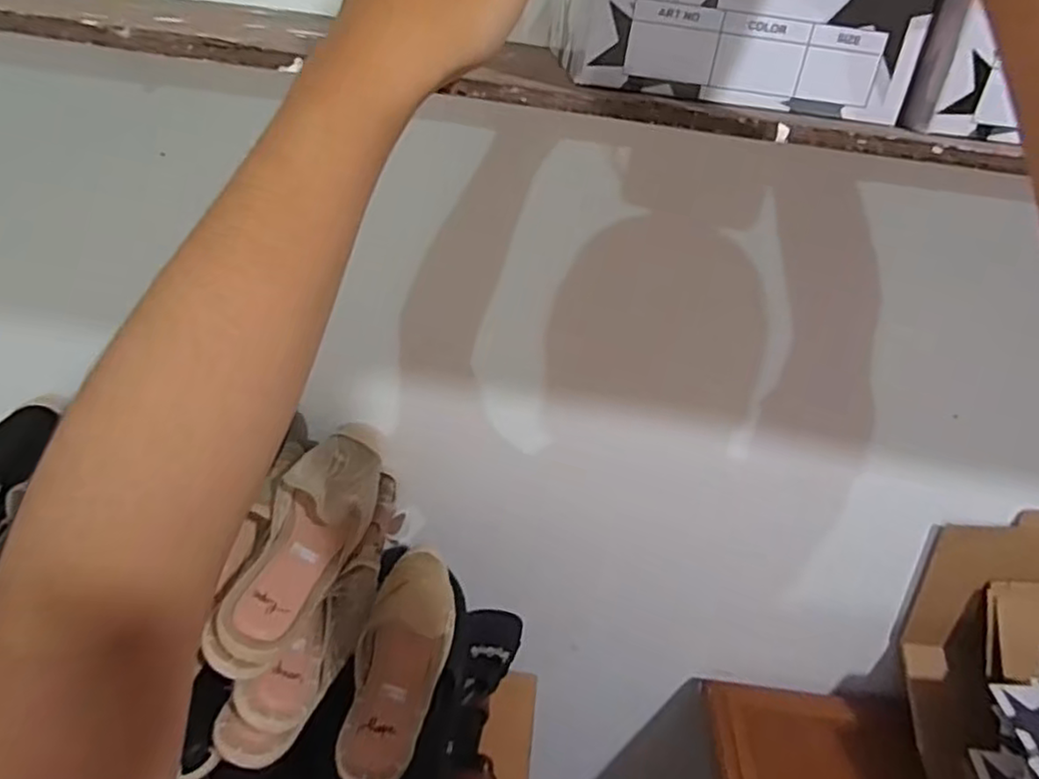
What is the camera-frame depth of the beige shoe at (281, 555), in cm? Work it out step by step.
Edge pixels: (358, 434), (226, 676)
Physical size across the line of sight ≈ 26.2 cm
Apparent size = √((358 - 226)² + (676 - 434)²) = 276 px
Focal length ≈ 680 px
Depth = focal length · physical size / apparent size = 680 · 26.2 / 276 = 64.6 cm
